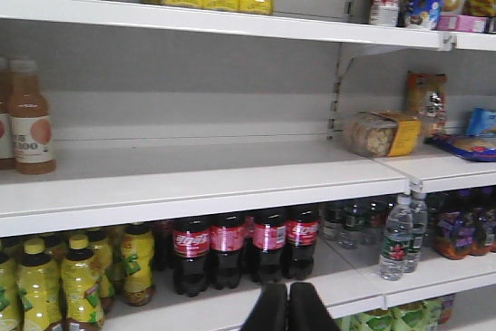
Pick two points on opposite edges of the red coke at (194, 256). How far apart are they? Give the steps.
True size ≈ 6.7 cm
Edges: (175, 256), (207, 256)
Apparent size = 207 - 175 = 32 px
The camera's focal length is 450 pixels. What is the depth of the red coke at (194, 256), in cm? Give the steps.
Depth = focal length · true size / apparent size = 450 · 6.7 / 32 = 94.2 cm
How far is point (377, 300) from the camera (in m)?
1.081
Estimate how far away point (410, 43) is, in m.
0.828
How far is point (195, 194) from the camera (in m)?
0.788
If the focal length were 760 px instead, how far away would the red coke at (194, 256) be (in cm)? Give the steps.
Depth = focal length · true size / apparent size = 760 · 6.7 / 32 = 159.1 cm
